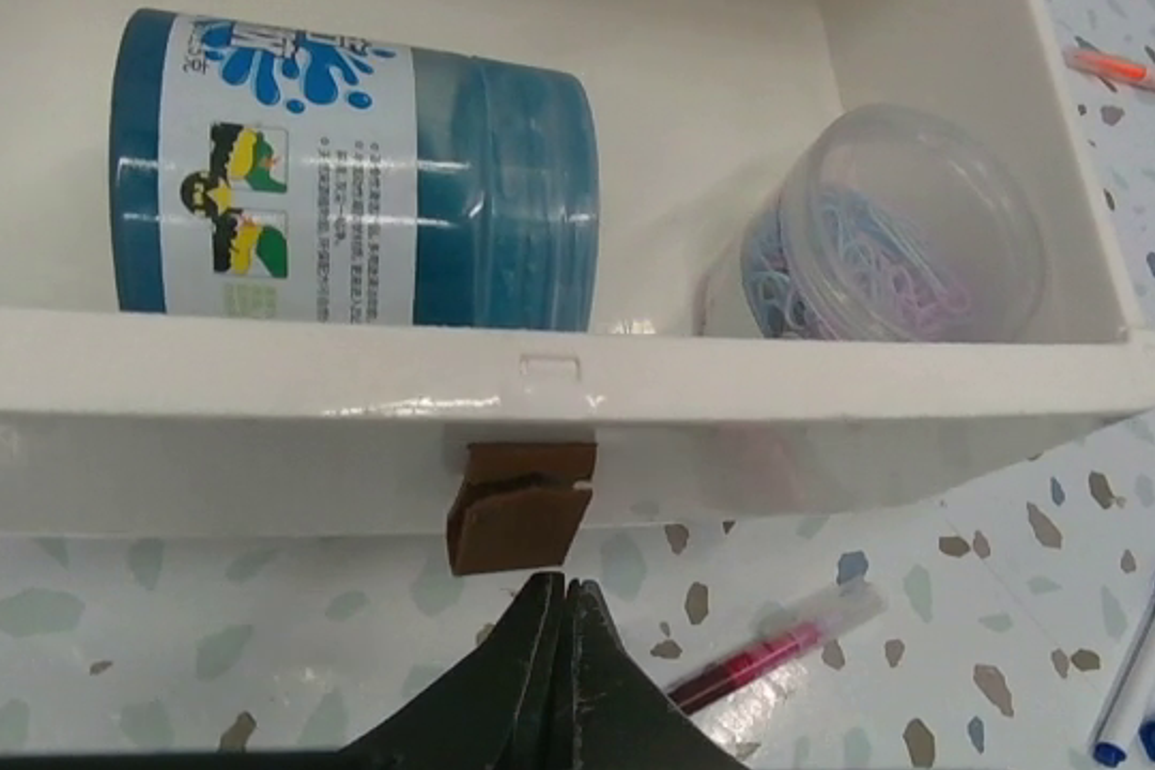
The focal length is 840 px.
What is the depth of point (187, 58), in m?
0.118
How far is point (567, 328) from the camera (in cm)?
13.9
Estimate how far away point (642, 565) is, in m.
0.271
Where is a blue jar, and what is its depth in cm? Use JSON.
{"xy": [306, 176], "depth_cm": 11.9}
